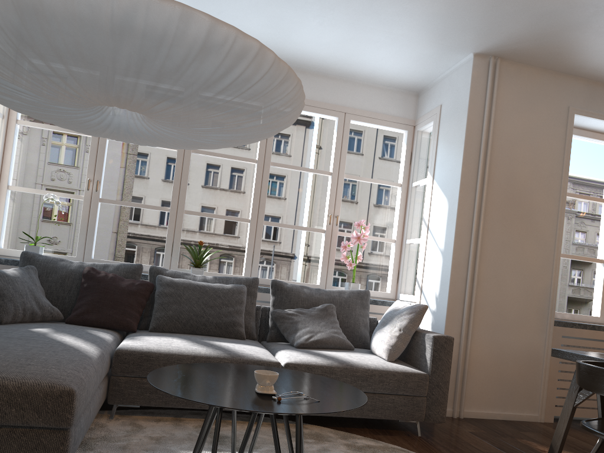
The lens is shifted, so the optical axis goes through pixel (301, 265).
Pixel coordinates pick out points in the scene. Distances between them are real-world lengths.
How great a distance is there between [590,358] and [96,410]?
248 cm

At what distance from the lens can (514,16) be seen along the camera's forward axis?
3.45m

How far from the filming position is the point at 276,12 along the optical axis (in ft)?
12.3

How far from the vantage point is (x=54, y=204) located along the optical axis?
57085 mm

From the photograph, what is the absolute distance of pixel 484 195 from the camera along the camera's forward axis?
13.1ft

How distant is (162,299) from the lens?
3.61 meters

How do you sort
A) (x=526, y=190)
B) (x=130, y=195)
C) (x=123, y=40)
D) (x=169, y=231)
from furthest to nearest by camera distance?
1. (x=130, y=195)
2. (x=169, y=231)
3. (x=526, y=190)
4. (x=123, y=40)

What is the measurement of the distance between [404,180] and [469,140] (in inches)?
38.0

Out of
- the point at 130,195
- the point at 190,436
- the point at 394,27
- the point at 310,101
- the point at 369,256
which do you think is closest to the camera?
the point at 190,436

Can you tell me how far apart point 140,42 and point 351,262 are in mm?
3259

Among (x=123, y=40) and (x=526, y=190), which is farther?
(x=526, y=190)

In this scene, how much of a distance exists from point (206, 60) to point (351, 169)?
179 feet

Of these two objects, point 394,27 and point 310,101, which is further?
point 310,101

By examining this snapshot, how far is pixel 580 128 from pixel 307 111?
238 cm

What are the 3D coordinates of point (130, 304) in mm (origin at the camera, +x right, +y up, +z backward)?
(-1162, -263, -3525)

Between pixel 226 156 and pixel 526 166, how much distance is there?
2476 mm

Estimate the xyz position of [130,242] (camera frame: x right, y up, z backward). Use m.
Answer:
(-19.23, 2.65, -58.55)

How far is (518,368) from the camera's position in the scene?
13.5 ft

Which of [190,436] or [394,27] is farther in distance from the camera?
[394,27]

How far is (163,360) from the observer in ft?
9.59

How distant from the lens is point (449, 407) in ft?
13.0

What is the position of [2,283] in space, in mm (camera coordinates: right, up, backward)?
(-1826, -108, -3182)

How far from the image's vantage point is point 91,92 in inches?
70.5
